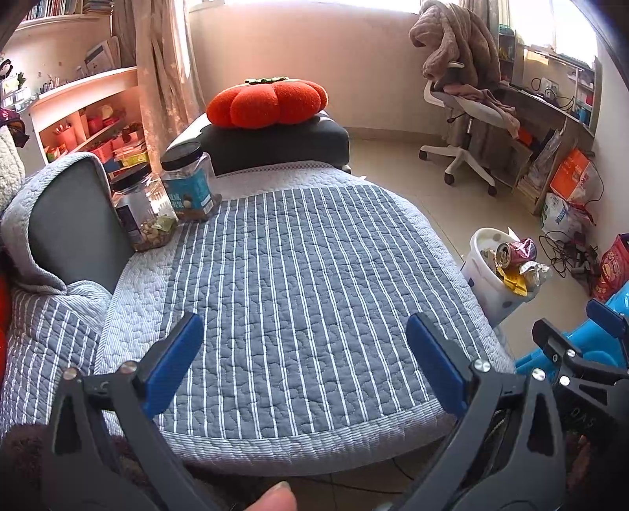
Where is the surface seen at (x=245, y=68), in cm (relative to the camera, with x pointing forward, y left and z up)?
(121.0, 37.5, 115.2)

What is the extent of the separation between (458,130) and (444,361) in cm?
191.1

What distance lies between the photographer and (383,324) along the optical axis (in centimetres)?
31.8

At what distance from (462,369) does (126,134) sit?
1601mm

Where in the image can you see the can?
(515, 251)

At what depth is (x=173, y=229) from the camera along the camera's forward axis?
18.65 inches

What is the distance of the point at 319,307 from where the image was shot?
34.6cm

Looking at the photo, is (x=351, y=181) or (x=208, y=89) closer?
(x=351, y=181)

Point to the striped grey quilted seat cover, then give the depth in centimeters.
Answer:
(298, 275), 39.2 centimeters

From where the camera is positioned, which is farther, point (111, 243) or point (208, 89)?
point (208, 89)

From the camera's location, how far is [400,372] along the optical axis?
0.871 ft

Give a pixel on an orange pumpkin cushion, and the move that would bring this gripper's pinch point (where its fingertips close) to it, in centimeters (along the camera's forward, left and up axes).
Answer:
(267, 102), offset (39.1, 8.9, 39.5)

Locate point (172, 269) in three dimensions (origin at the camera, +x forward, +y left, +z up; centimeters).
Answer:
(40.1, 24.2, -4.0)

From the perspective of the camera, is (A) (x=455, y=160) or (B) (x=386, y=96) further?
(B) (x=386, y=96)

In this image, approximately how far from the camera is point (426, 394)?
24.0 cm

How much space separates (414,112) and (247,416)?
6.527 feet

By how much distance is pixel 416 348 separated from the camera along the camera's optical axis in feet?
0.313

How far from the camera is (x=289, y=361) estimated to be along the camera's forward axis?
0.941ft

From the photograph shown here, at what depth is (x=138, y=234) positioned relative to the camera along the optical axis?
0.411 m

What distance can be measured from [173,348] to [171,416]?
25.1cm
